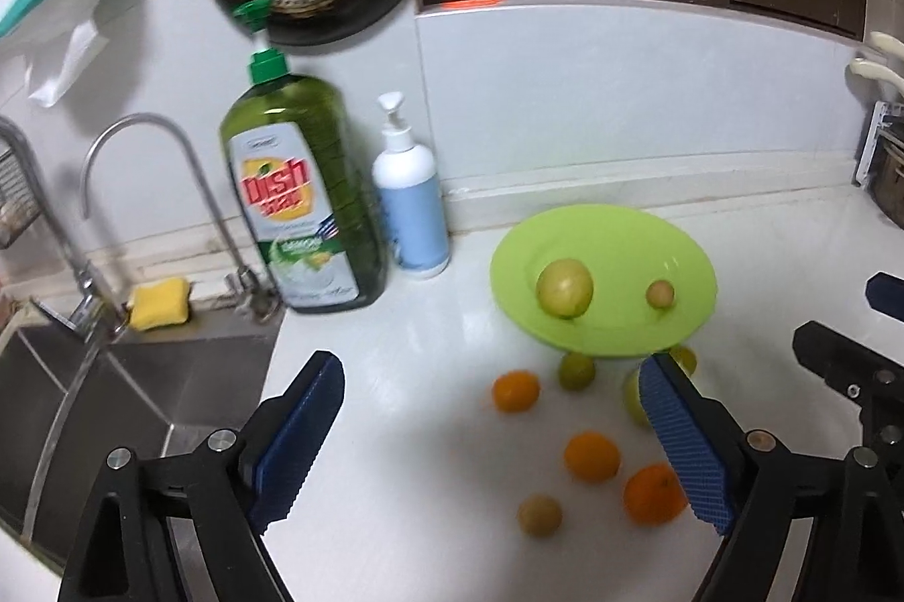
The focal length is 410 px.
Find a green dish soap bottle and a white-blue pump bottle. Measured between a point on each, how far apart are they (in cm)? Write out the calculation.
Green dish soap bottle: at (300, 190), depth: about 30.1 cm
White-blue pump bottle: at (404, 172), depth: about 34.8 cm
Gap in the image plane: about 7.9 cm
Depth gap = 34.8 - 30.1 = 4.7 cm
Total distance = sqrt(gap in the image plane^2 + depth gap^2) = sqrt(7.9^2 + 4.7^2) = 9.2 cm
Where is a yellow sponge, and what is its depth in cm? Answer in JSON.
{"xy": [159, 305], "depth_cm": 38.9}
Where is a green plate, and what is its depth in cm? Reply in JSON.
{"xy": [628, 247], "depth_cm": 42.8}
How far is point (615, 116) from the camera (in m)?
0.438
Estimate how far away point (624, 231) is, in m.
0.442
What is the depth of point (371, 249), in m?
0.379
